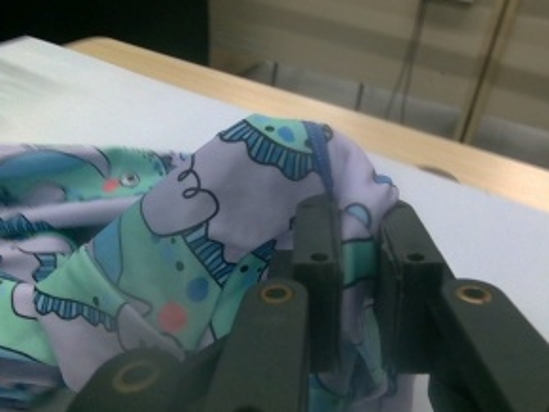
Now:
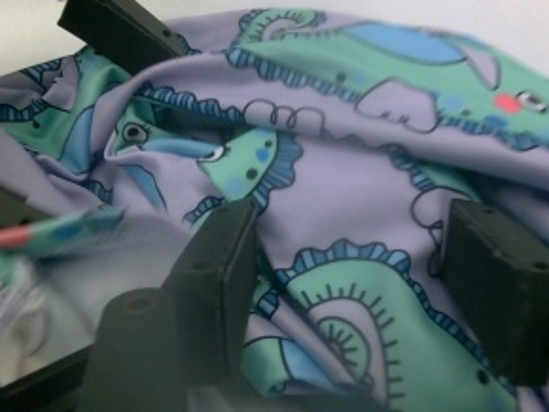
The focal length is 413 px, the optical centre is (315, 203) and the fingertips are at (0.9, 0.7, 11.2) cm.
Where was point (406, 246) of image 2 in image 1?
[27, 312]
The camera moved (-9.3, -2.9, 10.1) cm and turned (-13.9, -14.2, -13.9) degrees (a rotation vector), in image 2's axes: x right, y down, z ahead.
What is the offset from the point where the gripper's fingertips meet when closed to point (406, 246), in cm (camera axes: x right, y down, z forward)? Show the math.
Match in image 1: (27, 312)
Lens distortion: small
With the camera's turn undone = (27, 312) rotated by (13.9, 14.2, 13.9) degrees = (158, 152)
Disparity in x = 158 - 406 = -248 px
Pixels from centre = 158 - 315 = -157 px
Depth = (focal length * move right - pixels from centre * move ahead) / disparity = (413 * (-9.3) - (-157) * 10.1) / (-248) = (-3840.9 - (-1585.7)) / (-248) = -2255.2 / (-248) = 9.1 cm
Right of the camera = (x - centre x) * depth / focal length = (406 - 315) * 9.1 / 413 = 2.0 cm
Down from the camera = (y - centre y) * depth / focal length = (246 - 203) * 9.1 / 413 = 0.9 cm
From the fingertips = (right, down, depth) - fingertips = (2.0, 0.9, 9.1) - (0.9, 0.7, 11.2) = (1.1, 0.2, -2.1) cm
Would the fingertips close on that exact spot? yes
